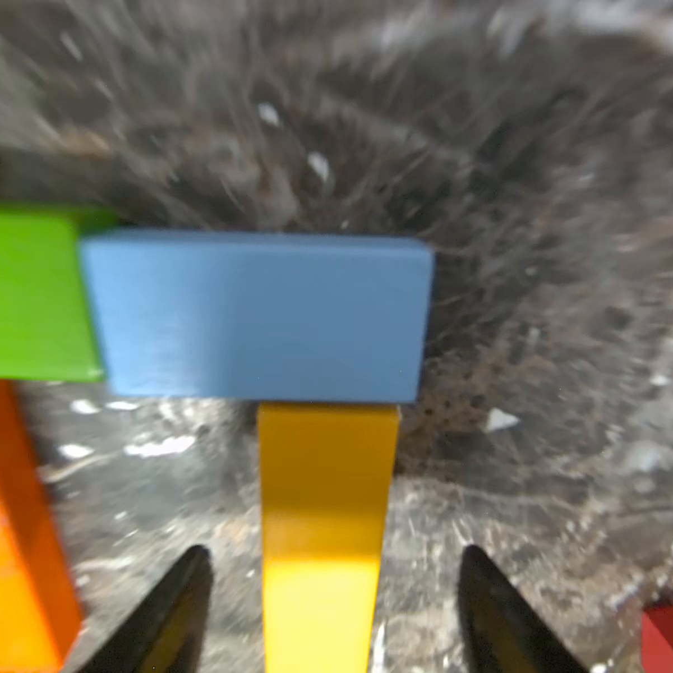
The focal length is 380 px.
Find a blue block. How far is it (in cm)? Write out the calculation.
Position in the image: (248, 316)
Endpoints: (92, 311), (425, 322)
Apparent size = sqrt((425 - 92)**2 + (322 - 311)**2) = 333 px
True size ~ 6.1 cm
Depth = focal length * true size / apparent size = 380 * 6.1 / 333 = 7.0 cm
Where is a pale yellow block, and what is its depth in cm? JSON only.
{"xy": [326, 445], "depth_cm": 8.0}
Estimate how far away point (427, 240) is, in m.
0.079
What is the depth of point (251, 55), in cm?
6.7
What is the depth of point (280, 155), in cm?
7.3
